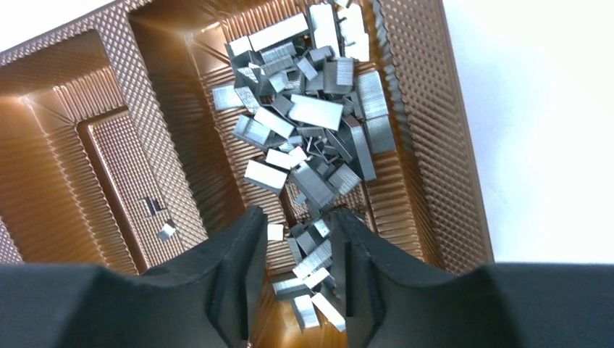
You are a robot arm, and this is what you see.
1. Tell me how far into the scene the point at column 429, row 301 sits, measured from the camera. Reply in plain English.
4.5 centimeters from the camera.
2. Say the depth of the point at column 596, row 41. Reply in plain English.
Somewhere near 14.1 centimeters.
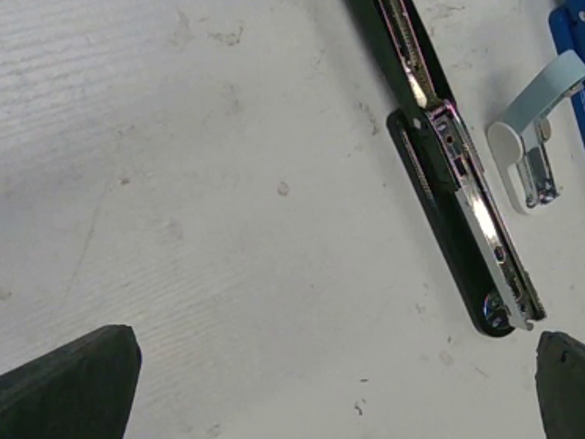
3. Tell me how far into the scene the point at column 441, row 160 sits, measured from the camera. Reply in plain English.
35.3 centimeters from the camera.
4. Say the depth of the point at column 396, row 323. Reply in plain English.
Somewhere near 37.9 centimeters.
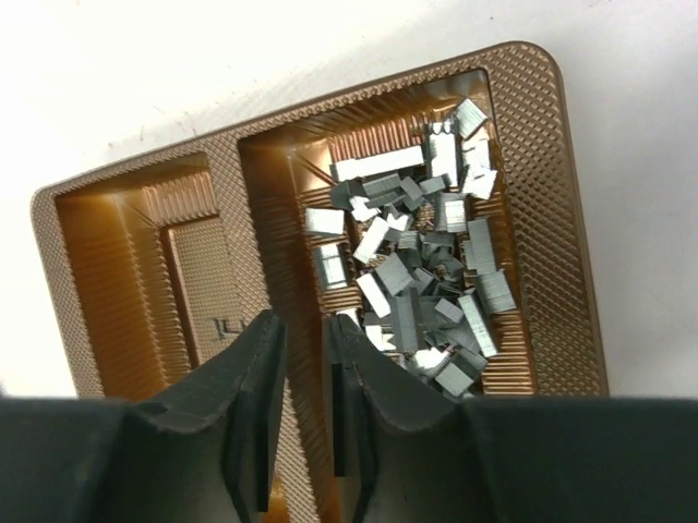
5. Tell me how far into the scene the point at column 71, row 320 sits, measured from the camera. Reply in plain English.
23.6 centimeters from the camera.
6. Say the depth of the point at column 677, row 113. Reply in plain English.
Somewhere near 18.1 centimeters.
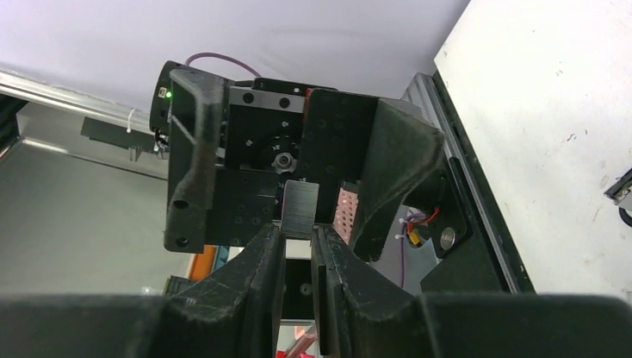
7. Tell me how far into the scene the point at column 52, row 200 sits, measured from the camera. Reply in plain English.
308.2 centimeters from the camera.
8. Say the depth of the point at column 461, row 58. Reply in plain English.
Somewhere near 61.2 centimeters.
